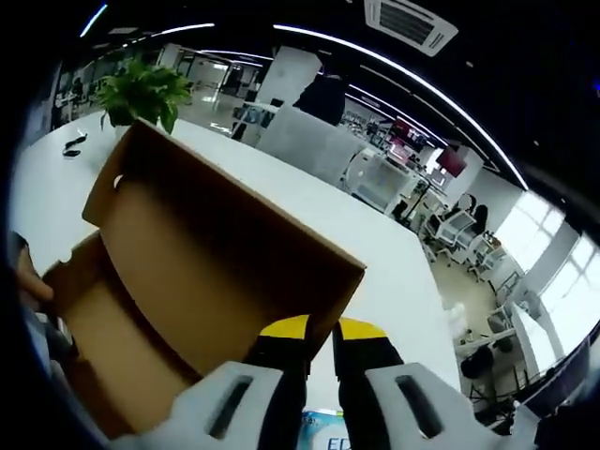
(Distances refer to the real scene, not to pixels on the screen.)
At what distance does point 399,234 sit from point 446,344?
43.0 cm

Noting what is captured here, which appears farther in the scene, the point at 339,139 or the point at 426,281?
the point at 339,139

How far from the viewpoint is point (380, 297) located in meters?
0.412

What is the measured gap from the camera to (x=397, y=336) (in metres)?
0.345

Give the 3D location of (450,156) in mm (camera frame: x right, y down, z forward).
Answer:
(2247, -1195, 2529)

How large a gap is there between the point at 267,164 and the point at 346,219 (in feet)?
1.093

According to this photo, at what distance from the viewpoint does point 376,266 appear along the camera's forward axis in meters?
0.488

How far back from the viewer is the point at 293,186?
0.618 meters

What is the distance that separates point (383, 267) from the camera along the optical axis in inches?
19.74

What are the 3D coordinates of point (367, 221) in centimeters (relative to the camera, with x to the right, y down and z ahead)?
(17.8, -2.3, 64.6)

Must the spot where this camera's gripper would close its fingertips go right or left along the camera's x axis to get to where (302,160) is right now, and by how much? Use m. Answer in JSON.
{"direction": "left", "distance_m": 0.067}

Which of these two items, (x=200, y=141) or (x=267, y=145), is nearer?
(x=200, y=141)

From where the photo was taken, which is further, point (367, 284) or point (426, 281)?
point (426, 281)

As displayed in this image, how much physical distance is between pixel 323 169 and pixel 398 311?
74.5 cm

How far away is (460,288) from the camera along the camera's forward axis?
2.161 meters

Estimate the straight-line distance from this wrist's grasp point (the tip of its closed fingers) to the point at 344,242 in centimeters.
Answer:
38.7

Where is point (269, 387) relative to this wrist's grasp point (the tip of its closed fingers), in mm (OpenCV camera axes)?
(-26, -4, -80)

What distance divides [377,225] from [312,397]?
568mm

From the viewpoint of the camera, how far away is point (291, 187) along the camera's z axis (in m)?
0.601

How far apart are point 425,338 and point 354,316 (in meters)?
0.209

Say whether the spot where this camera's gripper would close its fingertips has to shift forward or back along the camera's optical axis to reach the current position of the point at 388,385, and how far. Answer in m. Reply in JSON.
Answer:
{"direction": "back", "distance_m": 0.083}

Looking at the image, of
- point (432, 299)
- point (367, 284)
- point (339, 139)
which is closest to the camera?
point (367, 284)

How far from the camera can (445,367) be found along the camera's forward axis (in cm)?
31.2

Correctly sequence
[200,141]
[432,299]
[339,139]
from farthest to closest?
[339,139], [200,141], [432,299]

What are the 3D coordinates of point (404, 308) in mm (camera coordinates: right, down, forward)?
(219, 193, 415)

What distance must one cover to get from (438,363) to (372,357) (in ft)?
1.477

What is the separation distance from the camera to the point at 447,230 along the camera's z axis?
222.1 cm
